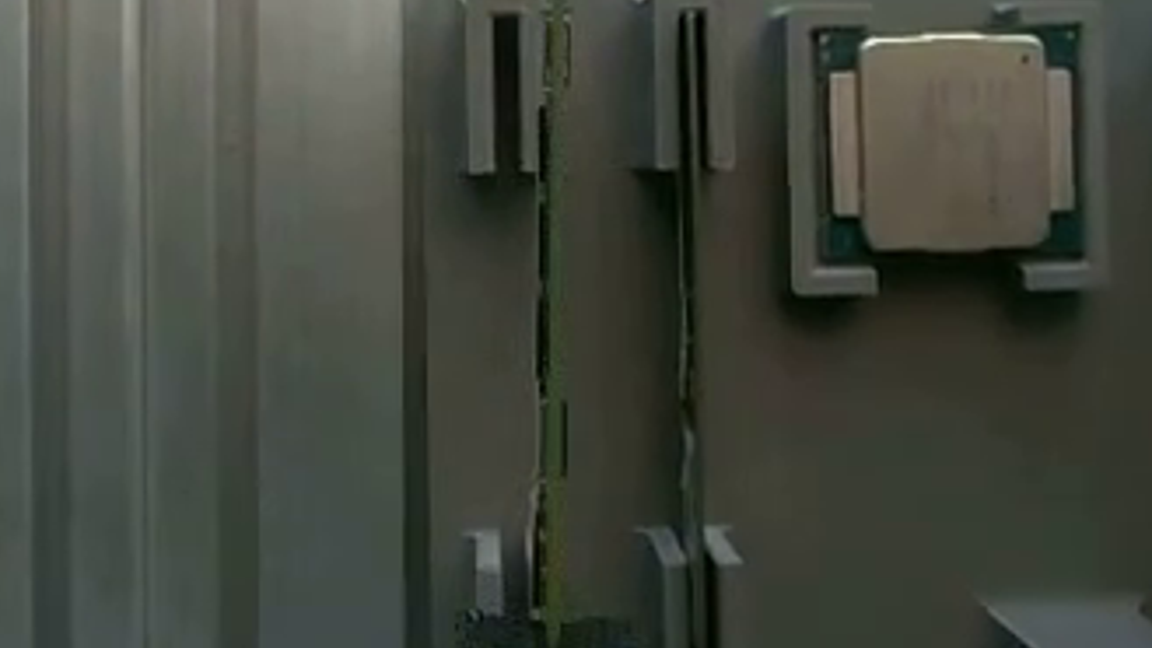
<question>Is the square silver processor broader than 2 centimetres?
[A] Yes [B] No</question>
<answer>A</answer>
<question>Would the square silver processor have to shift to the right or to the left to be centred horizontally in the shot?
[A] right [B] left</question>
<answer>B</answer>
